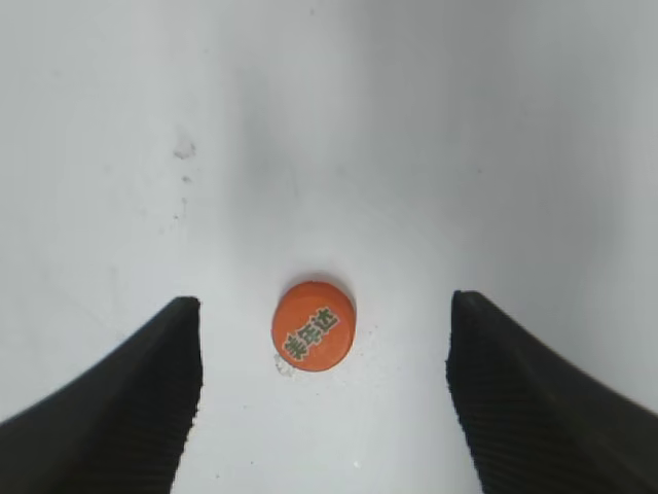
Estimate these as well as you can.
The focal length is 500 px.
the cap forward separation from the fingertips along the gripper's pointing direction:
4.2 cm
the cap lateral offset from jaws:
left: 0.4 cm
